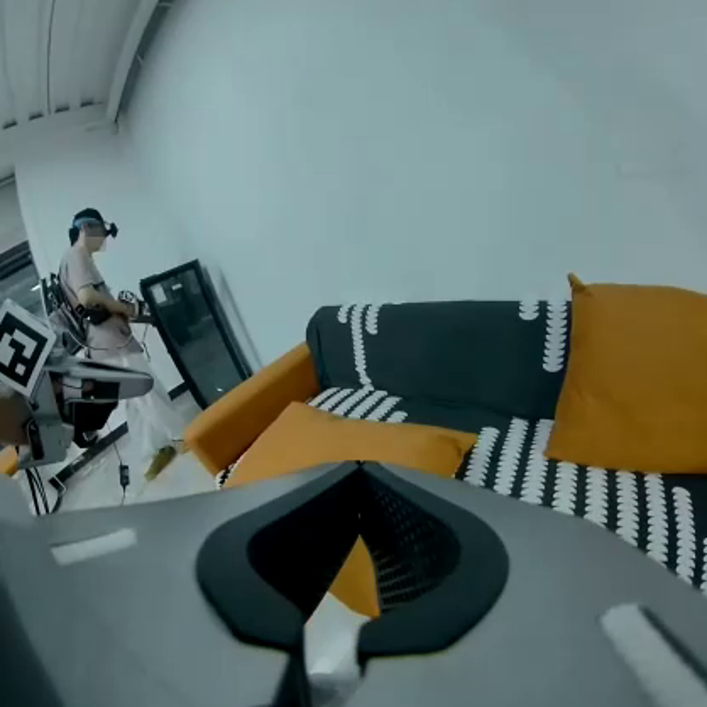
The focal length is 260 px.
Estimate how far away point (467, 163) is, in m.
0.521
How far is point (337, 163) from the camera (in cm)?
70.7
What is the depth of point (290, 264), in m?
1.023
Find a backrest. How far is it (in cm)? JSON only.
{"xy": [496, 356], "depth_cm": 62.4}
